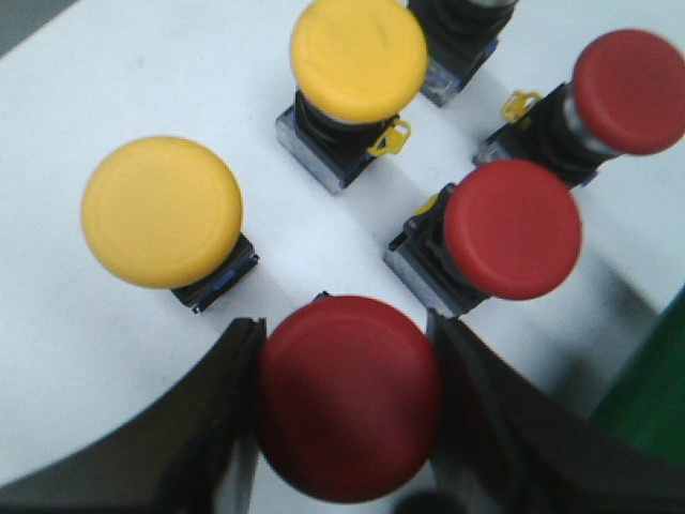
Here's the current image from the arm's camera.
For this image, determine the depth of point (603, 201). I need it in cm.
The depth is 23.1 cm.

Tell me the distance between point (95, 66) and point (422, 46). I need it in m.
Around 0.137 m, point to point.

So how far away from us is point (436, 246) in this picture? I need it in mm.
Point (436, 246) sits about 163 mm away.

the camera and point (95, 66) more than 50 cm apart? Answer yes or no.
No

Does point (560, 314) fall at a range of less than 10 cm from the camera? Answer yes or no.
No

